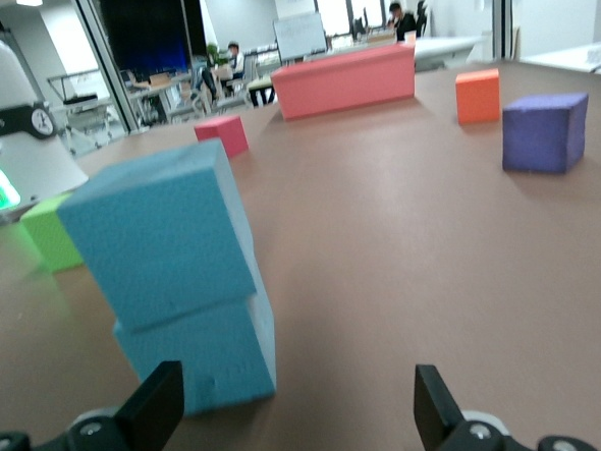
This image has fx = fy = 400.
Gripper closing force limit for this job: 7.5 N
Query: Would the gripper still be short of the lime-green foam cube at [48, 232] after advancing 300 mm in the direction it points? Answer yes or no.
Result: No
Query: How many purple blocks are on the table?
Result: One
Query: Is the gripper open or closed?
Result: The gripper is open, with its two fingers well apart.
Query: sideways move needed to align with the lime-green foam cube at [48, 232]? Roughly is fine.
Result: Left by 253 mm
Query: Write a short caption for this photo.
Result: Colorful foam blocks on a brown table in an office
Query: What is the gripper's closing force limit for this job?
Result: 7.5 N
